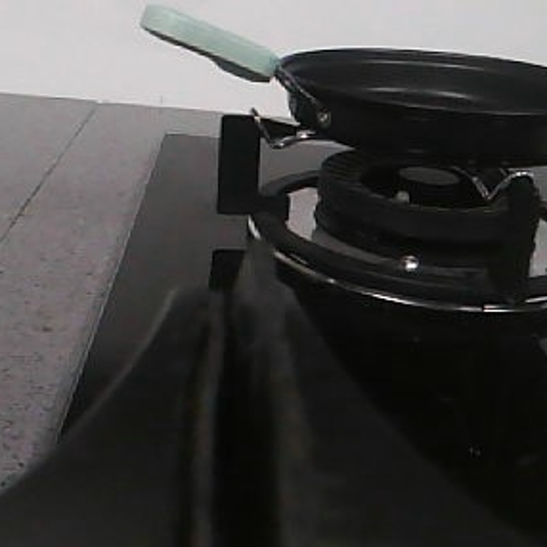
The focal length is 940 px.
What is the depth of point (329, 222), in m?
0.456
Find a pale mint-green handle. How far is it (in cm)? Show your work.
Location: (249, 60)
Edges: (141, 15), (274, 70)
Size in the image = √((274 − 141)² + (70 − 15)²) = 144 px
Actual size ≈ 5.8 cm
Depth = focal length × actual size / size in the image = 940 × 5.8 / 144 = 37.9 cm
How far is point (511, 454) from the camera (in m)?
0.305
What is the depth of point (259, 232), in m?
0.454
